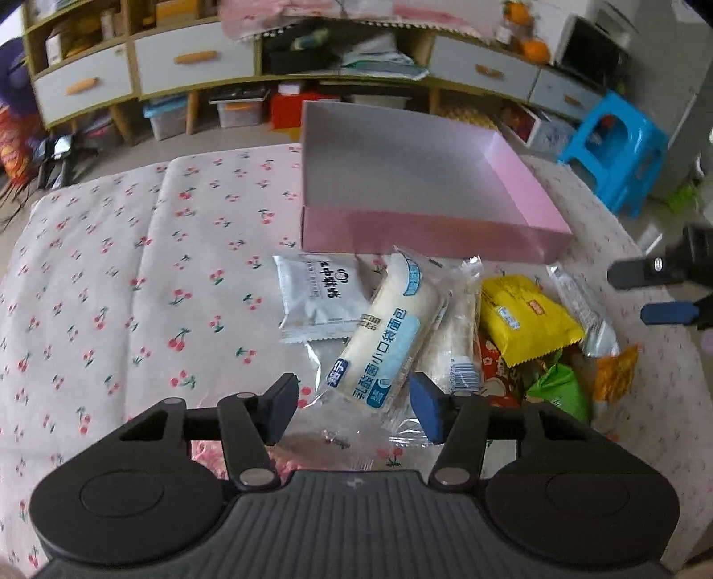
The camera depth at pixel (x=549, y=326) is 18.5 centimetres.
Between pixel (x=89, y=249) and pixel (x=194, y=388), the one lying at greater depth is pixel (x=89, y=249).
The depth of pixel (x=205, y=277) is 22.1 centimetres.
